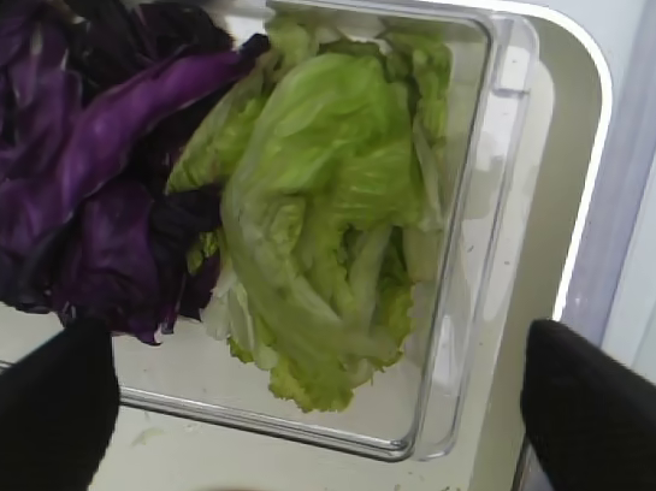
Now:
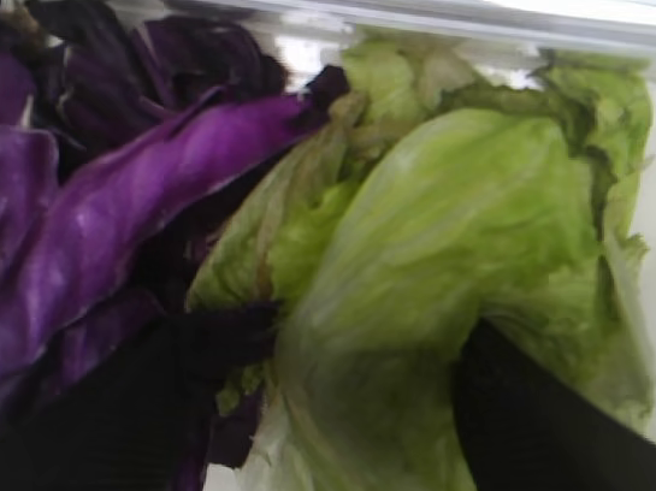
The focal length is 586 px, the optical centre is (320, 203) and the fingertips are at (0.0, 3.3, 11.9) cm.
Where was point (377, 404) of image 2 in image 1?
[281, 235]
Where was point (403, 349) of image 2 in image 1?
[291, 193]
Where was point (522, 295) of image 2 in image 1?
[361, 161]
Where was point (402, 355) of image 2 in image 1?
[294, 203]
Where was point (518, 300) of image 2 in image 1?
[358, 164]
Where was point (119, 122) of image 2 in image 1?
[121, 69]
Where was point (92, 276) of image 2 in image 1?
[104, 163]
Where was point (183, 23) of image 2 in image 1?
[164, 6]
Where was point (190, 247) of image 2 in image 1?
[168, 157]
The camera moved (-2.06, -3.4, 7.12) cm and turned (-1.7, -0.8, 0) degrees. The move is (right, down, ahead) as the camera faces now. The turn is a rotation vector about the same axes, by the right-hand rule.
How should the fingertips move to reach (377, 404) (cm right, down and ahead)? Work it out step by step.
In image 1: (281, 235)
Lens distortion: small
With the camera's turn undone = (281, 235) rotated by (1.7, 0.8, 0) degrees = (289, 218)
Disparity in y = 218 - 404 = -186 px
Pixels from centre = 218 - 203 = 15 px
Depth = (focal length · move down - pixels from centre · move ahead) / disparity = (586 · (-3.4) - 15 · 7.12) / (-186) = (-1992.4 - 106.8) / (-186) = -2099.2 / (-186) = 11.3 cm
Right of the camera = (x - centre x) · depth / focal length = (377 - 320) · 11.3 / 586 = 1.1 cm
Down from the camera = (y - centre y) · depth / focal length = (404 - 203) · 11.3 / 586 = 3.9 cm
From the fingertips = (right, down, depth) - fingertips = (1.1, 3.9, 11.3) - (0.0, 3.3, 11.9) = (1.1, 0.6, -0.6) cm
Between the fingers? yes
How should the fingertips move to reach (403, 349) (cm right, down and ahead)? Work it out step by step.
In image 1: (291, 193)
Lens distortion: small
With the camera's turn undone = (291, 193) rotated by (1.7, 0.8, 0) degrees = (299, 176)
Disparity in y = 176 - 349 = -173 px
Pixels from centre = 176 - 203 = -27 px
Depth = (focal length · move down - pixels from centre · move ahead) / disparity = (586 · (-3.4) - (-27) · 7.12) / (-173) = (-1992.4 - (-192.24)) / (-173) = -1800.16 / (-173) = 10.4 cm
Right of the camera = (x - centre x) · depth / focal length = (403 - 320) · 10.4 / 586 = 1.5 cm
Down from the camera = (y - centre y) · depth / focal length = (349 - 203) · 10.4 / 586 = 2.6 cm
From the fingertips = (right, down, depth) - fingertips = (1.5, 2.6, 10.4) - (0.0, 3.3, 11.9) = (1.5, -0.7, -1.5) cm
Between the fingers? maybe
